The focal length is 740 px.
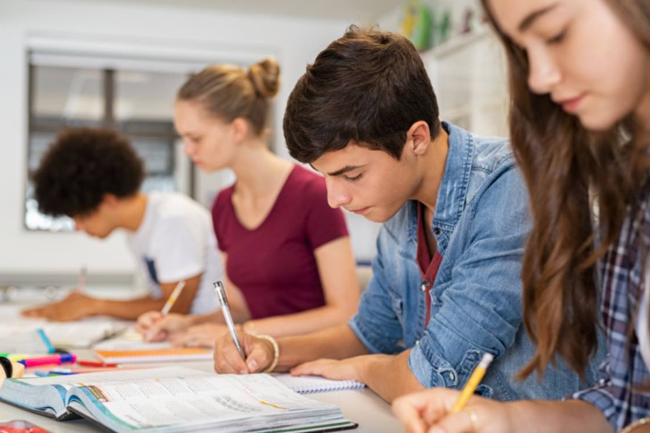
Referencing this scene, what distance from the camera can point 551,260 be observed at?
861mm

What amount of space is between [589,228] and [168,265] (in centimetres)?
180

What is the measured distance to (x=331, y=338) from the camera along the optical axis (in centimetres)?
155

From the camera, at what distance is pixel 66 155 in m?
2.77

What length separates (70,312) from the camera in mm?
2559

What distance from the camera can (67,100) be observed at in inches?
222

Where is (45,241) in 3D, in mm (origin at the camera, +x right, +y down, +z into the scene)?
(-1896, 170, 5045)

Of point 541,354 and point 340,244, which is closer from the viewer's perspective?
point 541,354

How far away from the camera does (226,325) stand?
194 cm

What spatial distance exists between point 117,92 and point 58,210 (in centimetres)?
327

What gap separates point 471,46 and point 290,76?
187 centimetres

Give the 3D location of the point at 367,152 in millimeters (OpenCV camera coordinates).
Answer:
(69, -103, 1203)

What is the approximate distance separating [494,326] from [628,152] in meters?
0.37

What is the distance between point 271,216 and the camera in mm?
2062

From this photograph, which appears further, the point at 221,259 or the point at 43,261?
the point at 43,261

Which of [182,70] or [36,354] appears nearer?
[36,354]

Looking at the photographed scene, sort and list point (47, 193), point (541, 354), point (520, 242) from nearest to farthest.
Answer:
point (541, 354) → point (520, 242) → point (47, 193)

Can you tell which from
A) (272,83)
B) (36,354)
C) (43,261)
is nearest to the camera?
(36,354)

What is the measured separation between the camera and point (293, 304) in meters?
2.12

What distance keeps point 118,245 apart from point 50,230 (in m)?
0.46

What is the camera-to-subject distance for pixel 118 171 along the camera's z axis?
2717 millimetres

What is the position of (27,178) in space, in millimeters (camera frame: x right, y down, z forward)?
(-2055, -261, 5132)

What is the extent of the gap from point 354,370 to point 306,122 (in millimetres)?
449
